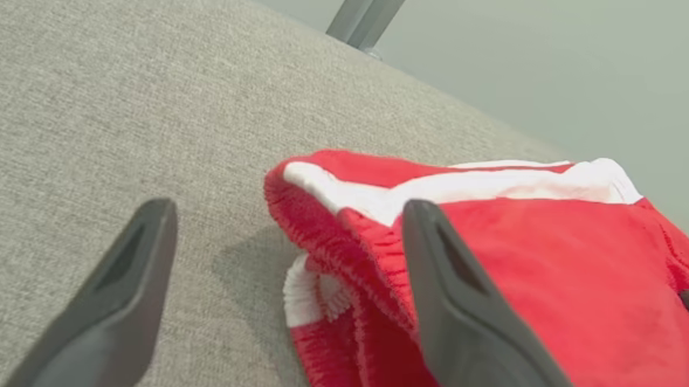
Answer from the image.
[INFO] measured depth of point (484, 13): 71 centimetres
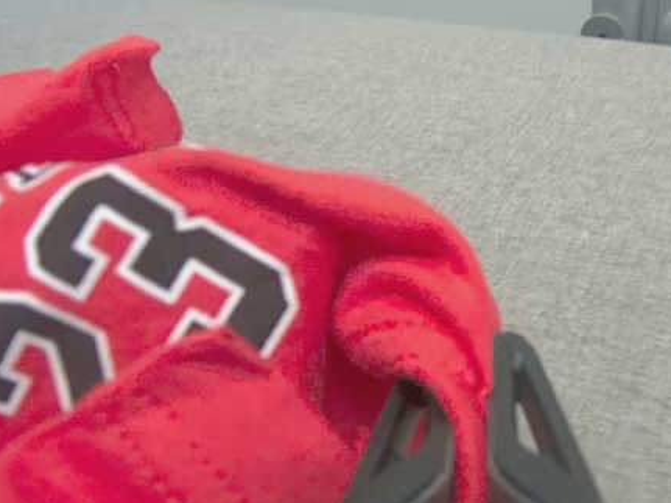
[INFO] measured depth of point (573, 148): 24 centimetres
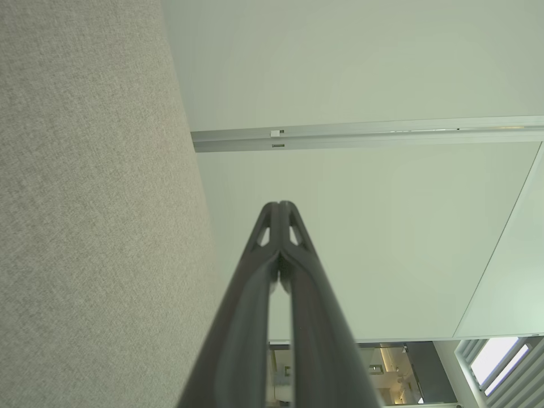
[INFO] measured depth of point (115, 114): 23 centimetres
